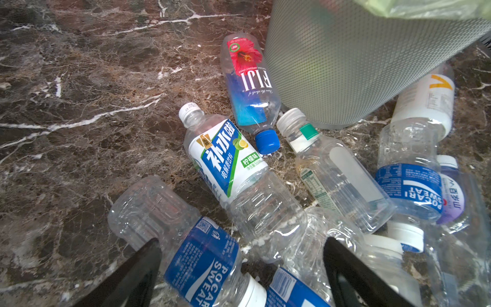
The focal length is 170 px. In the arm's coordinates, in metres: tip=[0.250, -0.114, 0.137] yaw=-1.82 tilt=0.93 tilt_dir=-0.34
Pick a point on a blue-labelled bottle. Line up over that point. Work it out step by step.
Blue-labelled bottle: pixel (204, 255)
Where the gripper would land: (228, 244)
Error right in the picture ~ -0.021 m
Error up in the picture ~ -0.007 m
Picture right, in the arm's axes = (cos(yaw), sin(yaw)) = (cos(-1.82), sin(-1.82)) = (-0.247, -0.969)
Picture up, in the arm's axes = (-sin(yaw), cos(yaw)) = (0.969, -0.247)
Move = error right * picture right + error up * picture up = -0.021 * (-0.247, -0.969) + (-0.007) * (0.969, -0.247) = (-0.002, 0.022) m
Goal = tip + move = (0.250, -0.114) + (-0.002, 0.022) = (0.248, -0.092) m
Distance to move = sqrt((-0.002)**2 + 0.022**2) = 0.022 m
Lined up already (within 0.02 m)? 0.022 >= 0.02, so no
